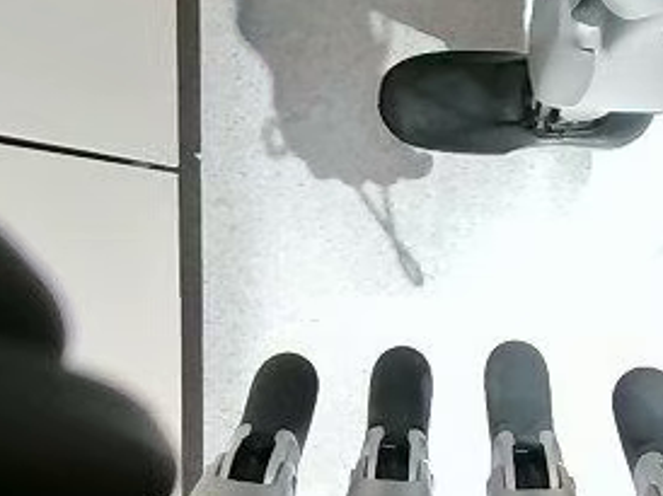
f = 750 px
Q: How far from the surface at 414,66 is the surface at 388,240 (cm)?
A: Around 12.1 cm.
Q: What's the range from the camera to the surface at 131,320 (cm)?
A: Depth: 42.2 cm.
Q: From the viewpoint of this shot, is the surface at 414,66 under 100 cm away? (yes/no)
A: yes
